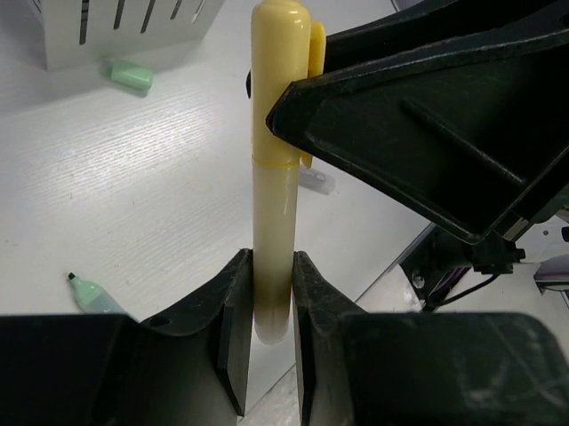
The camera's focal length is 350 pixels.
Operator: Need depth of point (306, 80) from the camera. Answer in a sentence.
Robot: Relative to the camera, point (306, 80) sits at a depth of 87 mm.
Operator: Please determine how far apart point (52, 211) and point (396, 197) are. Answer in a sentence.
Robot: The distance from point (52, 211) to point (396, 197) is 327 mm.
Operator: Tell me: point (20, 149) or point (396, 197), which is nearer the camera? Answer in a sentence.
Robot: Point (20, 149) and point (396, 197) differ in depth, and the closer of them is point (396, 197).
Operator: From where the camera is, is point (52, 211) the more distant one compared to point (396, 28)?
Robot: Yes.
